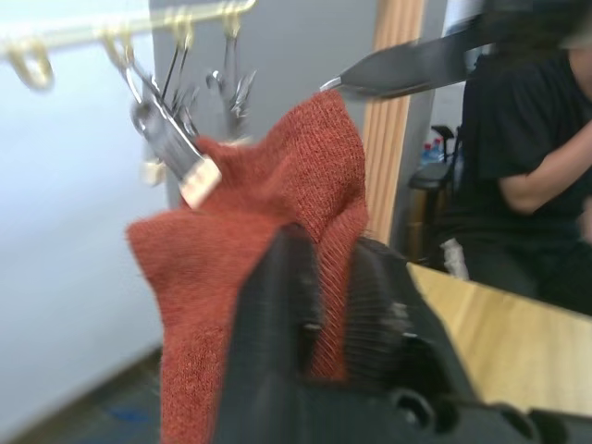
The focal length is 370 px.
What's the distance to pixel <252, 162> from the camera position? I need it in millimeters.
126 mm

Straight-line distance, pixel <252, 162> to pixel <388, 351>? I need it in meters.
0.080 m

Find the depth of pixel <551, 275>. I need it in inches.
33.4 in

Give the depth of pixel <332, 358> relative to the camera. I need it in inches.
3.2 in

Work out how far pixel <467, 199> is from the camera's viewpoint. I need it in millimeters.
878 mm

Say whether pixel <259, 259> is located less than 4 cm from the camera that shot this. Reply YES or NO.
NO

